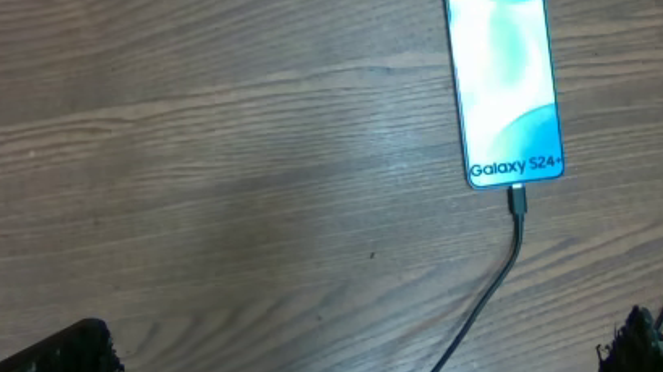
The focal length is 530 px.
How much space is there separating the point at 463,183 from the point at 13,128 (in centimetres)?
33.5

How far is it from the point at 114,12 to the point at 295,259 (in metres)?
0.226

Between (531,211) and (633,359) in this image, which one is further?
(531,211)

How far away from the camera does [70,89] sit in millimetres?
396

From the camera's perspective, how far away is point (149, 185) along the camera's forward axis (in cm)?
39.9

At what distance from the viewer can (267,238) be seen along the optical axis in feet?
1.311

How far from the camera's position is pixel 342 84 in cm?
39.4

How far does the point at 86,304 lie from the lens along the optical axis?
40.3 centimetres

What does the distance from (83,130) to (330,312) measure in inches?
8.95

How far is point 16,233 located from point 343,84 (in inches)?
10.36

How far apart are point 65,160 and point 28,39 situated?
93 millimetres

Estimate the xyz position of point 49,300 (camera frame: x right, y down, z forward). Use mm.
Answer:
(-206, 83, 403)

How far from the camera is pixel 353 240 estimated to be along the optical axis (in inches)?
15.71

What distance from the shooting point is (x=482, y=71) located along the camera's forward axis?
386 millimetres

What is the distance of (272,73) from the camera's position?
0.394 metres

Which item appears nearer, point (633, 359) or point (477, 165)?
point (633, 359)

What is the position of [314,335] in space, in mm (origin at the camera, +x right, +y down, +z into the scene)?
(-12, 112, 402)

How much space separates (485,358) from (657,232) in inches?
6.63

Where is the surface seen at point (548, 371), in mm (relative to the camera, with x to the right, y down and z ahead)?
(170, 144, 402)

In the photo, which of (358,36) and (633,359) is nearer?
(633,359)

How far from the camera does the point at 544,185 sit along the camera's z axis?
39.6 centimetres
